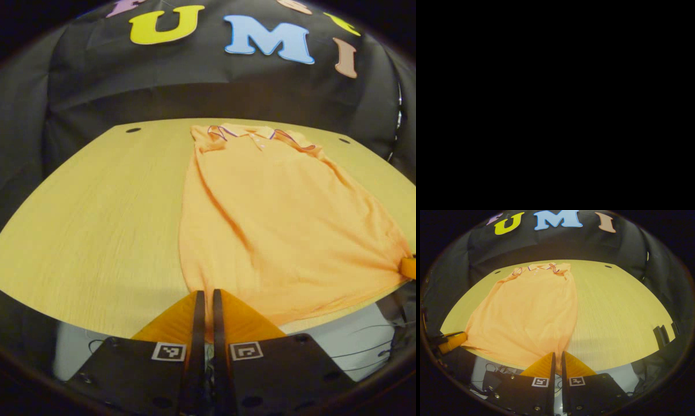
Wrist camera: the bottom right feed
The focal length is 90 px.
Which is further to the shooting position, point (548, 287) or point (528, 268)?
point (528, 268)

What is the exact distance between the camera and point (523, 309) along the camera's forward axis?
23.4 centimetres

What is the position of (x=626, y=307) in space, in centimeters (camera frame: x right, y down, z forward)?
(21.4, -2.1, 22.2)

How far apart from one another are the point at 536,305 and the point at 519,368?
18.3cm

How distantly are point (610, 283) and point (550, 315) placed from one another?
298 mm

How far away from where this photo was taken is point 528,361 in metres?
0.14

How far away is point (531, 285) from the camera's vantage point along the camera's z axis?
1.042 feet

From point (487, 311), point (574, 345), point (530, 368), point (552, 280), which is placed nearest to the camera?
point (530, 368)

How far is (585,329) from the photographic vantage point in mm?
185

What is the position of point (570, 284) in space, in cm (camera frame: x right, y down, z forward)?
(4.7, -11.5, 30.9)

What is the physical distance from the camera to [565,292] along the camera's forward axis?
0.28 m

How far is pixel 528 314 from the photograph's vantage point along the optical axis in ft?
0.72

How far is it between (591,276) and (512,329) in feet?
1.26

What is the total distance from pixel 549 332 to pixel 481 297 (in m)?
0.38

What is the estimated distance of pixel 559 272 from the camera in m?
0.35

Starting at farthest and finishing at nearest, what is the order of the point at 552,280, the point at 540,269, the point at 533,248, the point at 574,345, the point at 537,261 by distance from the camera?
1. the point at 537,261
2. the point at 533,248
3. the point at 540,269
4. the point at 552,280
5. the point at 574,345

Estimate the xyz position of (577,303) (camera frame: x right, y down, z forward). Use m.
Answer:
(0.052, -0.027, 0.239)

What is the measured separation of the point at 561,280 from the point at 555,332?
24.6cm

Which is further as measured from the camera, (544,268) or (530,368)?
(544,268)

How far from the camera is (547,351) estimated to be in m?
0.15

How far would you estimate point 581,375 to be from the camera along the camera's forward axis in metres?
0.07

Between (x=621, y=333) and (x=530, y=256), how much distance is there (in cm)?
81.0
